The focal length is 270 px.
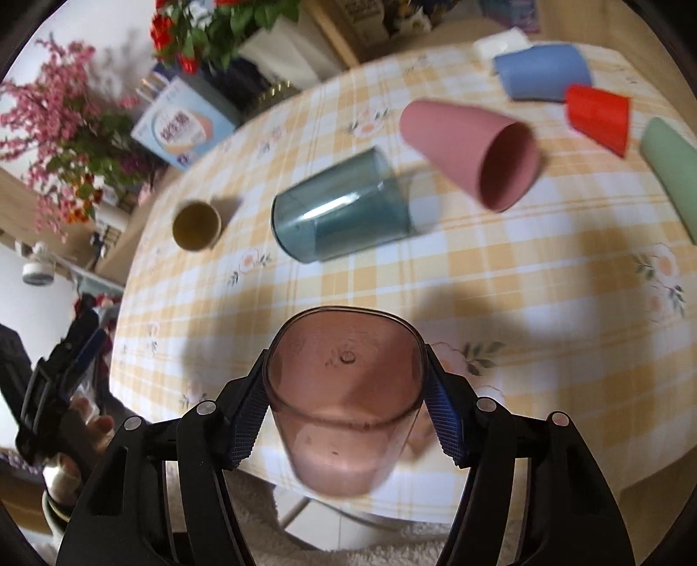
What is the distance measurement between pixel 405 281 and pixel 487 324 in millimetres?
67

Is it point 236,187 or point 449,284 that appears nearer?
point 449,284

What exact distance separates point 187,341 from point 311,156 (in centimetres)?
28.5

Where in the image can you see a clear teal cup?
(344, 213)

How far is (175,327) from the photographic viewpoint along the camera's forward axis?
1.079 feet

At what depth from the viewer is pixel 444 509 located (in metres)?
0.12

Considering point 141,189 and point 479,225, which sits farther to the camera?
point 141,189

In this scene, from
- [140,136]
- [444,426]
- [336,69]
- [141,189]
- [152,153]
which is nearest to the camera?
[444,426]

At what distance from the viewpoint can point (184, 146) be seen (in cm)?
59.3

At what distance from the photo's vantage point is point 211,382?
0.26 metres

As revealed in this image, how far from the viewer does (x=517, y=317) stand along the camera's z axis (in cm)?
14.7

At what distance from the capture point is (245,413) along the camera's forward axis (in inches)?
3.08

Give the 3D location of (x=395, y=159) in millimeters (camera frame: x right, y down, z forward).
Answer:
(50, -128, 240)

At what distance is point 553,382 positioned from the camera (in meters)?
0.12

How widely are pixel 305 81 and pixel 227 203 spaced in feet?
0.97

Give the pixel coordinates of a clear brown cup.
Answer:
(344, 392)

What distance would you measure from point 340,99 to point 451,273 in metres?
0.33

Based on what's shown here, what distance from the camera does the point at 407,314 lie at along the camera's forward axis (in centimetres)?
18.5

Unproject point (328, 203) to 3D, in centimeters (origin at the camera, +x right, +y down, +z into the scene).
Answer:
(-1.1, -5.7, 17.4)
